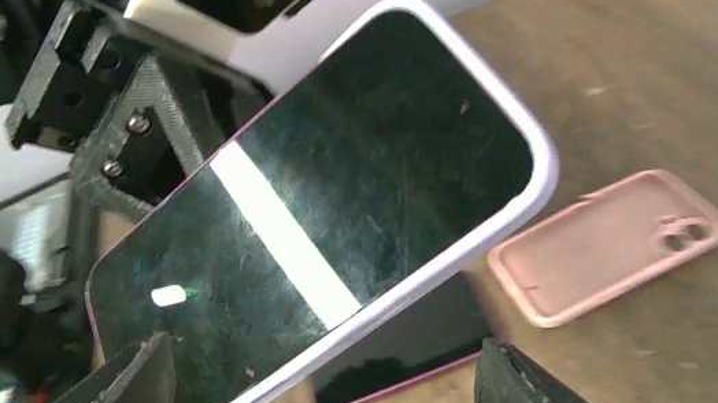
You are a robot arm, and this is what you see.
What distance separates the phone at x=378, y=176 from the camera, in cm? 13.7 cm
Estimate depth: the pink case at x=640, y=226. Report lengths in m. 0.398 m
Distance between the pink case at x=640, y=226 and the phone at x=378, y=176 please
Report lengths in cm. 34.6 cm
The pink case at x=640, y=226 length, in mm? 162 mm
